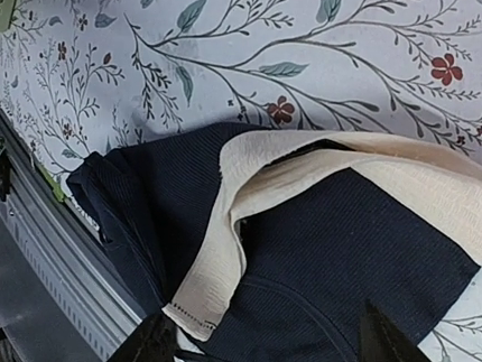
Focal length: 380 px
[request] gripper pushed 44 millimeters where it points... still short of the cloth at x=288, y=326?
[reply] yes
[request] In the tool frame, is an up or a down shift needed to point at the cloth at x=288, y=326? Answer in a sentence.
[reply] In the end effector's frame, pointing straight at the cloth at x=288, y=326 requires the gripper to move down.
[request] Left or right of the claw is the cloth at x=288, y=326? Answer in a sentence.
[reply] The lateral correction needed for the cloth at x=288, y=326 is to the right.
